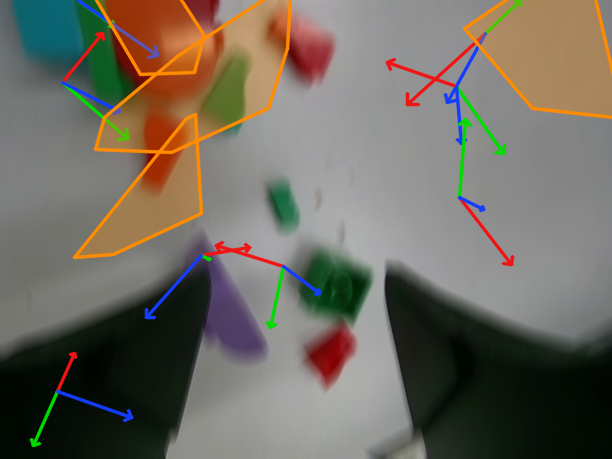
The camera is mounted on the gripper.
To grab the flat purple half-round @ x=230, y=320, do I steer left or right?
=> left
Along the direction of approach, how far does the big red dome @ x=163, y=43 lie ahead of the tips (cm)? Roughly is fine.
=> 7 centimetres
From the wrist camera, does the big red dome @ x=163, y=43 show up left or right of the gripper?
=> left
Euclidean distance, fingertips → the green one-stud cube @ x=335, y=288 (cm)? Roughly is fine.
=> 8 centimetres
